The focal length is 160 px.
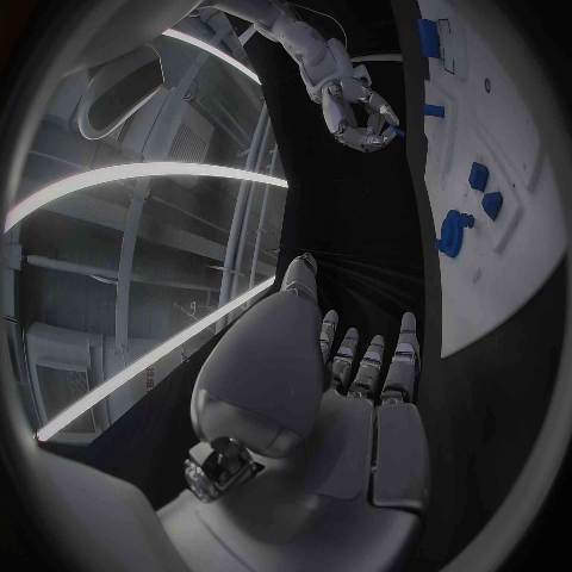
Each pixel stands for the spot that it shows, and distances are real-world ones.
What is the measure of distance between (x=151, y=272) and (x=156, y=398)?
161.0 cm

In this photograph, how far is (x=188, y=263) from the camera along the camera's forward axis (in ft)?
6.569

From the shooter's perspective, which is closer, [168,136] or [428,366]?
[428,366]

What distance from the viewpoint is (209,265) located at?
221.4 cm

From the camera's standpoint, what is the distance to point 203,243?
200.2cm

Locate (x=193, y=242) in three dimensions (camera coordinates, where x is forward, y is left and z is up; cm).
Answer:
(188.7, 123.0, 46.0)

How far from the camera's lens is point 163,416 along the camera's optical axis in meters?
0.523

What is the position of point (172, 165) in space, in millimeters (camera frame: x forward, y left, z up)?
(958, 915, 769)

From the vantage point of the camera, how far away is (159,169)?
2.896ft

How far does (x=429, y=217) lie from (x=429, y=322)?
165 millimetres

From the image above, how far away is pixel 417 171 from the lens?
30.2cm

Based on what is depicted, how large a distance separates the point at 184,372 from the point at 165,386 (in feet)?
0.408

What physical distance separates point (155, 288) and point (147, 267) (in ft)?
0.941

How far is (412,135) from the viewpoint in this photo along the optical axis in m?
0.302

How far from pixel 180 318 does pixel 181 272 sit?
0.564m

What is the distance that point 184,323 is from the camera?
2.108 meters

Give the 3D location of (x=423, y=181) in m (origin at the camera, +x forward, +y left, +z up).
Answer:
(0.263, -0.304, 0.189)

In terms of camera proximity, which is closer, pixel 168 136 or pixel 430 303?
pixel 430 303

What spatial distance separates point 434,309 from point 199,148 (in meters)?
2.765

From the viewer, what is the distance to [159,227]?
4.944 ft
